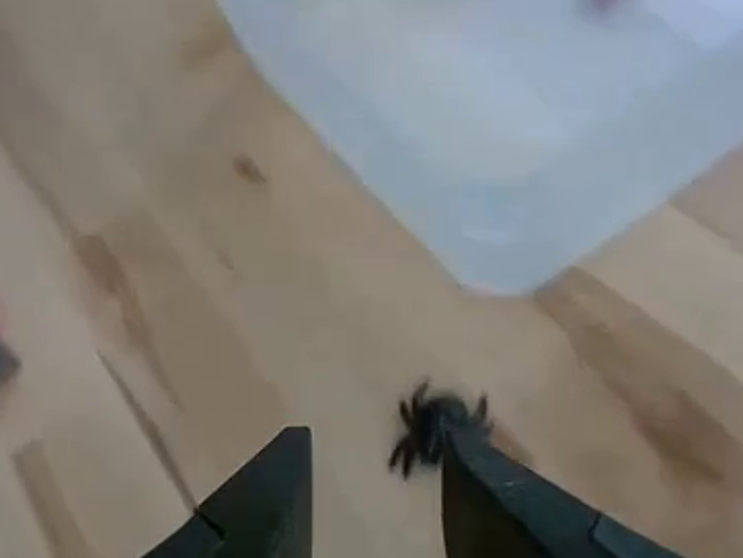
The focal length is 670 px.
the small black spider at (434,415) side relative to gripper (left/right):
right
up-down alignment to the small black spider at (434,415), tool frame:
down by 27 millimetres
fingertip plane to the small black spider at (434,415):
79 millimetres
